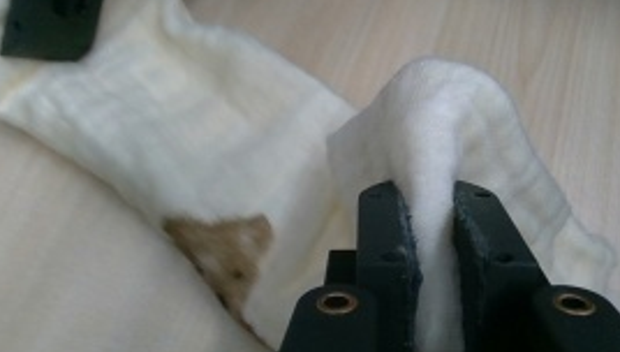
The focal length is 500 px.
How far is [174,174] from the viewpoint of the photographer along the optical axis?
156mm

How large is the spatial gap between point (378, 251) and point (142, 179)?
0.09 meters

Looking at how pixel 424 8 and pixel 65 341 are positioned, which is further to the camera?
pixel 424 8

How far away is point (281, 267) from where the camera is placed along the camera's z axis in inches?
5.44

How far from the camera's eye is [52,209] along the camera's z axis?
0.548 ft

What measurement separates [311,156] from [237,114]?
30 millimetres

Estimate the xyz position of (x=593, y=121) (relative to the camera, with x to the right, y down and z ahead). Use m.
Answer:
(0.115, -0.022, 0.190)

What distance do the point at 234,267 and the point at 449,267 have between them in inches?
2.50

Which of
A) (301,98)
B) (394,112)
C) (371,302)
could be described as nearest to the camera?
(371,302)

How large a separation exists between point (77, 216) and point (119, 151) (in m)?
0.03

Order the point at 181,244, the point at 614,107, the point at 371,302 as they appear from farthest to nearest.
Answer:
the point at 614,107, the point at 181,244, the point at 371,302

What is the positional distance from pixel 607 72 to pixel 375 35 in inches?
4.01

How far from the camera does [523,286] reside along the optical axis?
0.239 ft

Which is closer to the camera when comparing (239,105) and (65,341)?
(65,341)

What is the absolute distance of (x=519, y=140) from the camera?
4.59 inches

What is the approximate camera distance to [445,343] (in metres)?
0.09

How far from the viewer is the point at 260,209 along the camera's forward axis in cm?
15.1

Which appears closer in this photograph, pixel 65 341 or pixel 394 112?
pixel 394 112

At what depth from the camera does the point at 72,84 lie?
6.72 inches

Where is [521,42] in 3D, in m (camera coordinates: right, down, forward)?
(0.092, -0.058, 0.209)

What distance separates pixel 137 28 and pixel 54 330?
0.328 ft

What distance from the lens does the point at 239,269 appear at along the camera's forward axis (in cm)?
13.5

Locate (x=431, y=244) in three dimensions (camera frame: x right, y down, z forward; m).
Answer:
(0.023, 0.013, 0.094)
